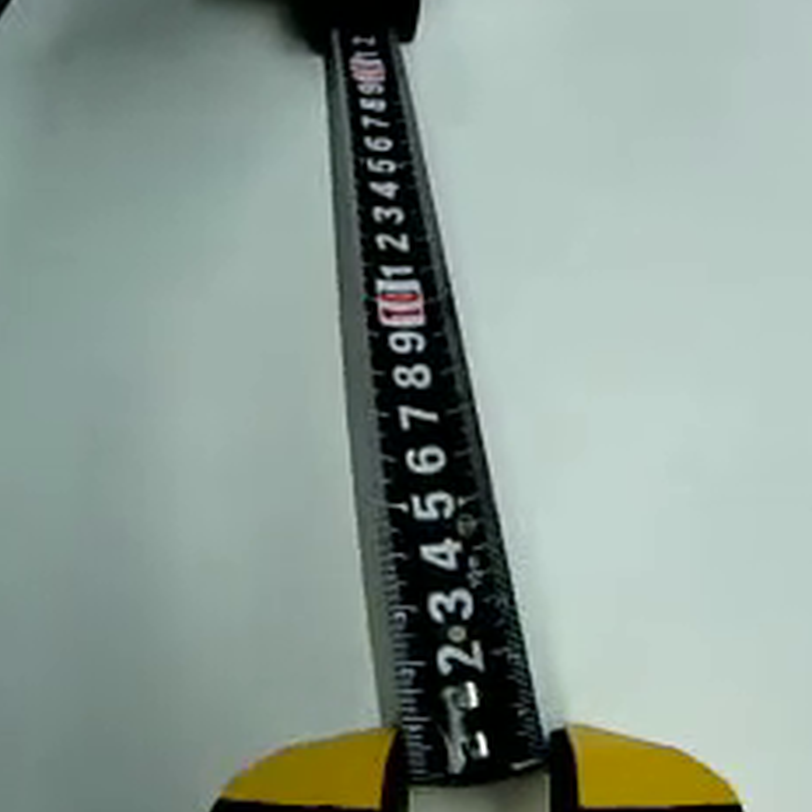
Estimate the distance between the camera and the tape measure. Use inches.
4.8 inches

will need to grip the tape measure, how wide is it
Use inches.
1.0 inches

